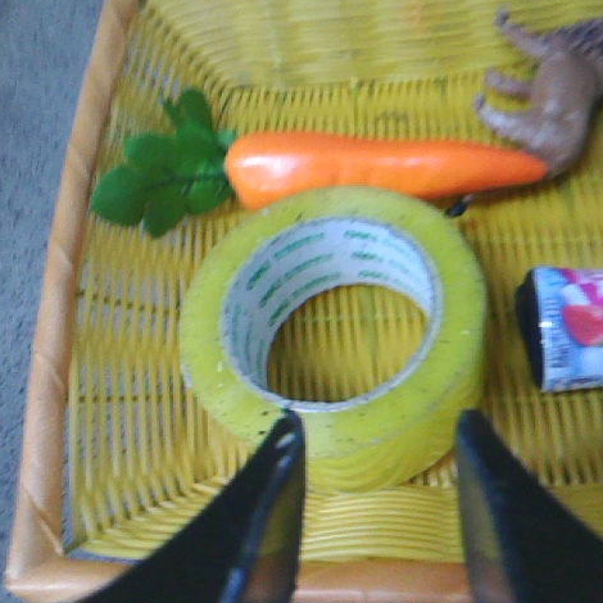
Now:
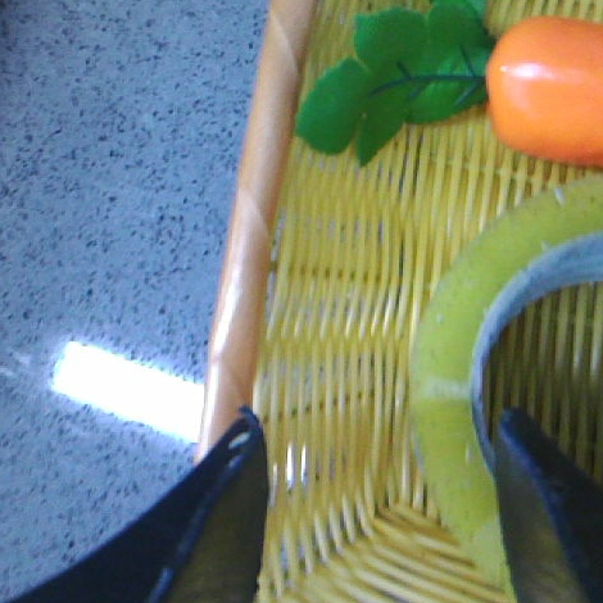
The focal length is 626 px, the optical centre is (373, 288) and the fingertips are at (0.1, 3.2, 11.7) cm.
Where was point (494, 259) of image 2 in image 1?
[229, 254]
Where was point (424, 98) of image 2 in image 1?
[193, 194]
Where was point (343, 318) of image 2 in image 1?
[150, 338]
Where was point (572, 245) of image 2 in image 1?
[278, 235]
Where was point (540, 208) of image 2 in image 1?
[254, 221]
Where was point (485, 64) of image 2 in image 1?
[224, 164]
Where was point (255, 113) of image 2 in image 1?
[60, 198]
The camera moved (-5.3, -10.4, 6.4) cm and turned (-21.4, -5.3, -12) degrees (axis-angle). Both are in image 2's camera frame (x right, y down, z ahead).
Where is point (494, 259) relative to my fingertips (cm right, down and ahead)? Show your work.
Same point in image 1: (229, 254)
Lens distortion: small
With the camera's turn undone = (229, 254) rotated by (21.4, 5.3, 12) degrees = (314, -20)
Disparity in y = -20 − 259 = -279 px
Pixels from centre = -20 − 288 = -308 px
Depth = (focal length × move down − pixels from centre × move ahead) / disparity = (626 × (-10.4) − (-308) × 6.4) / (-279) = (-6510.4 − (-1971.2)) / (-279) = -4539.2 / (-279) = 16.3 cm
Right of the camera = (x − centre x) × depth / focal length = (494 − 373) × 16.3 / 626 = 3.2 cm
Down from the camera = (y − centre y) × depth / focal length = (259 − 288) × 16.3 / 626 = -0.8 cm
From the fingertips = (right, down, depth) − fingertips = (3.2, -0.8, 16.3) − (0.1, 3.2, 11.7) = (3.1, -4.0, 4.6) cm
Between the fingers? no
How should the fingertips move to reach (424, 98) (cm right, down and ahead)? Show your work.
Same point in image 1: (193, 194)
Lens distortion: small
With the camera's turn undone = (193, 194) rotated by (21.4, 5.3, 12) degrees = (285, -102)
Disparity in y = -102 − 98 = -200 px
Pixels from centre = -102 − 288 = -390 px
Depth = (focal length × move down − pixels from centre × move ahead) / disparity = (626 × (-10.4) − (-390) × 6.4) / (-200) = (-6510.4 − (-2496)) / (-200) = -4014.4 / (-200) = 20.1 cm
Right of the camera = (x − centre x) × depth / focal length = (424 − 373) × 20.1 / 626 = 1.6 cm
Down from the camera = (y − centre y) × depth / focal length = (98 − 288) × 20.1 / 626 = -6.1 cm
From the fingertips = (right, down, depth) − fingertips = (1.6, -6.1, 20.1) − (0.1, 3.2, 11.7) = (1.5, -9.3, 8.4) cm
Between the fingers? no
